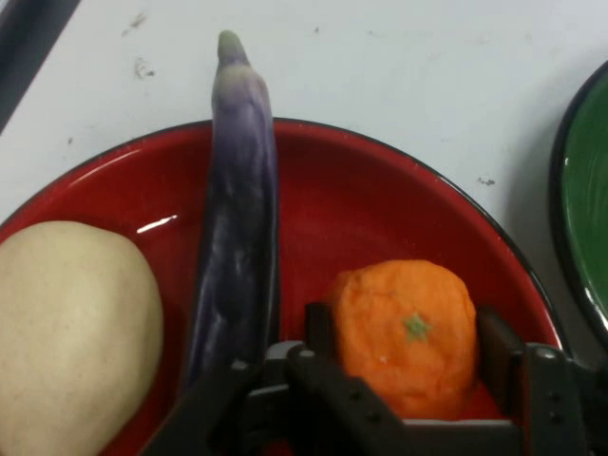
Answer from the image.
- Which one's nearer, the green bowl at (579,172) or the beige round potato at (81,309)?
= beige round potato
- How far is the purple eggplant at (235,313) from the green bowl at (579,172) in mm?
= 153
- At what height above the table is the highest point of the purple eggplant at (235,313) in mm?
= 63
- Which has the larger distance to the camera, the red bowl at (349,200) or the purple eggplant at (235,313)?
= red bowl
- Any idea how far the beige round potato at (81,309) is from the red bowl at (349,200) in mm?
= 120
